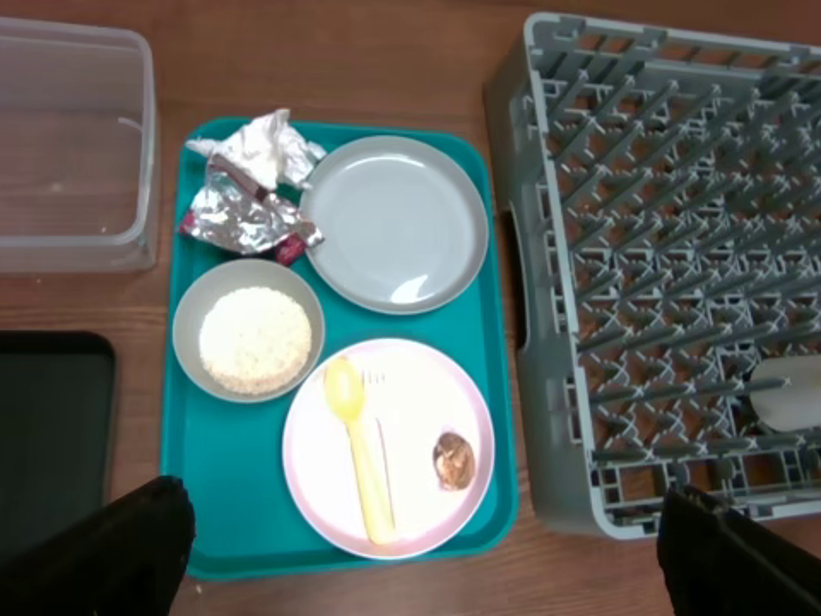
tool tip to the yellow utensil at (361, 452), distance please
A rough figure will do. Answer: 41 centimeters
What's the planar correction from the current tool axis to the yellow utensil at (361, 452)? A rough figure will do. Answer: left by 6 centimeters, down by 26 centimeters
